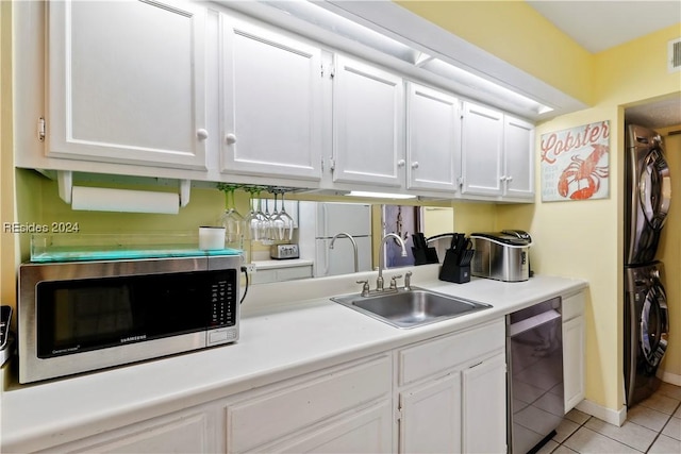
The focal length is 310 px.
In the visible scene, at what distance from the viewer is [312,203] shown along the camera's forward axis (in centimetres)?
179

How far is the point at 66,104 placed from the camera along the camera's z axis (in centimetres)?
94

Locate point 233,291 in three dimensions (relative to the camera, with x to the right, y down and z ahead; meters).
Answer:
(-0.39, 0.23, 1.12)

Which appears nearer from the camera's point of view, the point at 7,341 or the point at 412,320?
the point at 7,341

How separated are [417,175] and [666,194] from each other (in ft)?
6.94

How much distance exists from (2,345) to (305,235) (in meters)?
1.22

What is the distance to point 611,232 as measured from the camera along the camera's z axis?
2.09m

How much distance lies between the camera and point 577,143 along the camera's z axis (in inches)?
88.9

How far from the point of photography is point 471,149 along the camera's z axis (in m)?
2.05

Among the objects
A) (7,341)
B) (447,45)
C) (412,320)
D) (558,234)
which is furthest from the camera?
(558,234)

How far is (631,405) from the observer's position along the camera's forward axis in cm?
222

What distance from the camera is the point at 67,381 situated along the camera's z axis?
2.80 feet

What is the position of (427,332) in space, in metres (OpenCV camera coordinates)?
(0.35, 0.43, 1.27)

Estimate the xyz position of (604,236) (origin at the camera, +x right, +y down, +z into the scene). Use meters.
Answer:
(1.80, 0.07, 2.12)

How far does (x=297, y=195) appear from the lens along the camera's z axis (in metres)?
1.72

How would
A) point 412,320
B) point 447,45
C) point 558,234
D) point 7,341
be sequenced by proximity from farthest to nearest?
point 558,234
point 412,320
point 447,45
point 7,341

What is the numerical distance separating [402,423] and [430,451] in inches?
9.1

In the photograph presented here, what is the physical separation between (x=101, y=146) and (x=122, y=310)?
53 cm

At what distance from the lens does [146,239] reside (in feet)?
4.06

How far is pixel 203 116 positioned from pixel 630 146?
8.77 ft

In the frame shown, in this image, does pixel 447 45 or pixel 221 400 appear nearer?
pixel 221 400

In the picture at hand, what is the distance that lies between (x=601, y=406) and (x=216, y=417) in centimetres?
258

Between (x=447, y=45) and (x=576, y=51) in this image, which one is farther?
(x=576, y=51)
